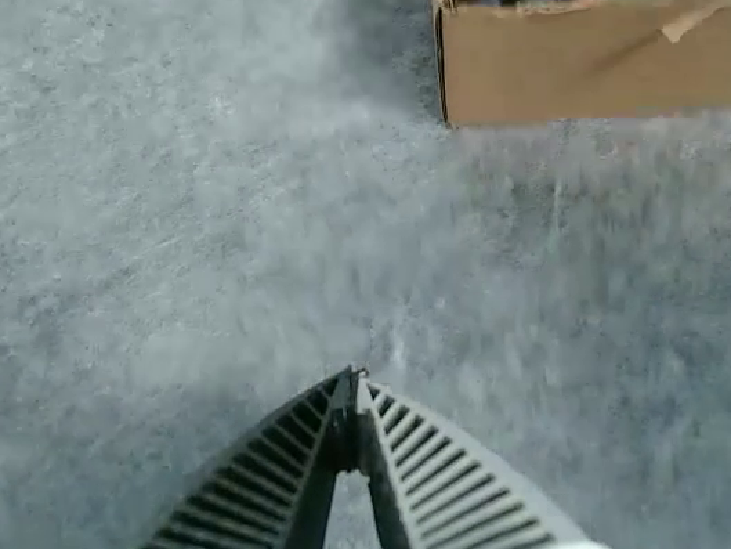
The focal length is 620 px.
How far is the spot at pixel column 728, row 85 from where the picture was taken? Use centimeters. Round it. 19 cm.
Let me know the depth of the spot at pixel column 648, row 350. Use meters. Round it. I'd estimate 0.17 m.
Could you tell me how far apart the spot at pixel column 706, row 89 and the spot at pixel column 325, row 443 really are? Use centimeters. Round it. Best guess: 17 cm.
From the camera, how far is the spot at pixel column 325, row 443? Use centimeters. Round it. It's 11 cm away.
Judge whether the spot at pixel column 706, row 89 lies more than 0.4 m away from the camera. no
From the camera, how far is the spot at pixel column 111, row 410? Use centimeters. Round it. Looks like 19 cm.
